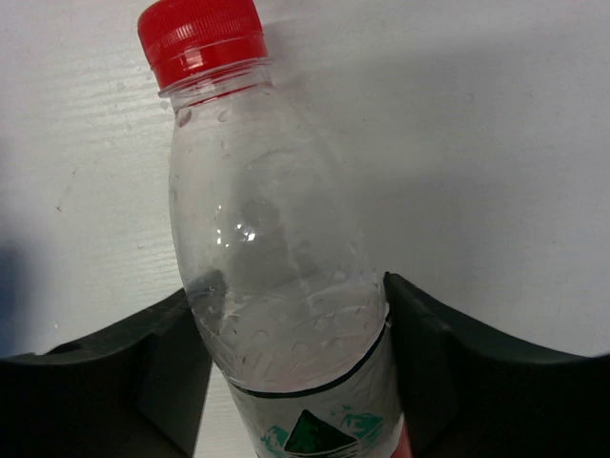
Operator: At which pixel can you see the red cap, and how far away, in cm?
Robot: <201, 39>, 9 cm
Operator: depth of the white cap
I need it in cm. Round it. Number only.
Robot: Not in view
